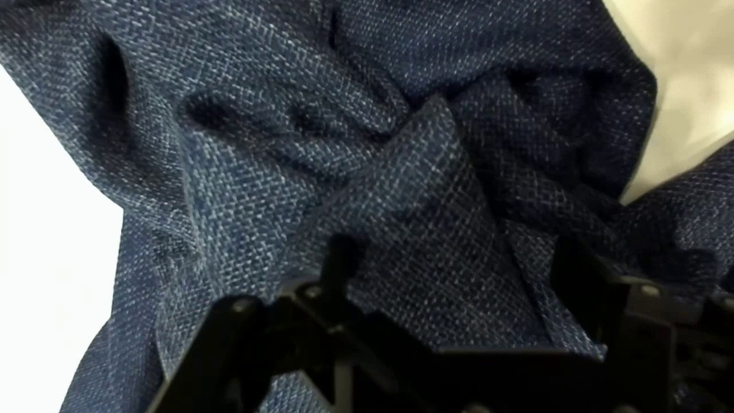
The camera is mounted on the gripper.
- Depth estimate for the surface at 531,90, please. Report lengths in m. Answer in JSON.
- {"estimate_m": 0.198}
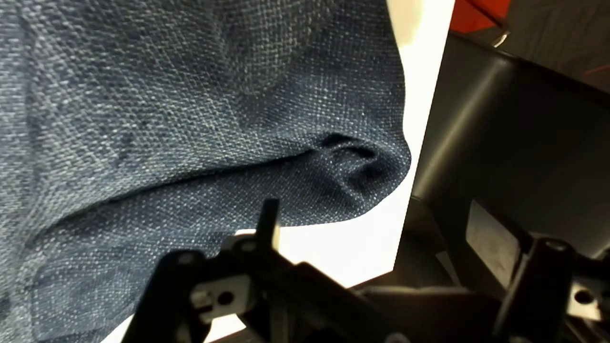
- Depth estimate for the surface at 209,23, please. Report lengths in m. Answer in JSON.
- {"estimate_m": 0.189}
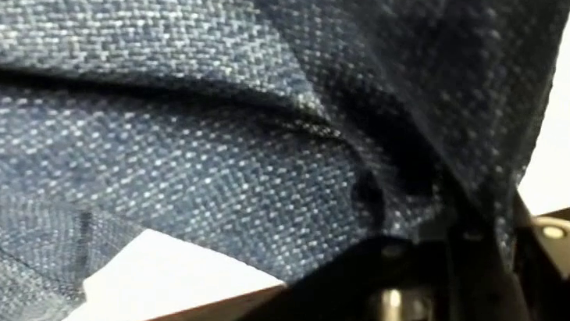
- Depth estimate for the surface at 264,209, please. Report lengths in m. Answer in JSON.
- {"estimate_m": 0.201}
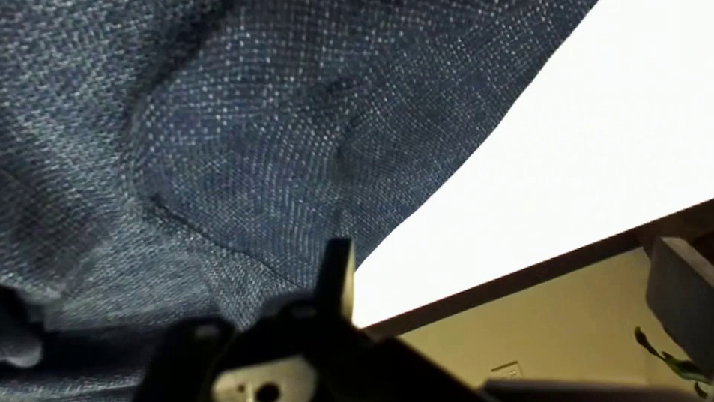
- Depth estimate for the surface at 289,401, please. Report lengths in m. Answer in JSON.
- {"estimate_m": 0.118}
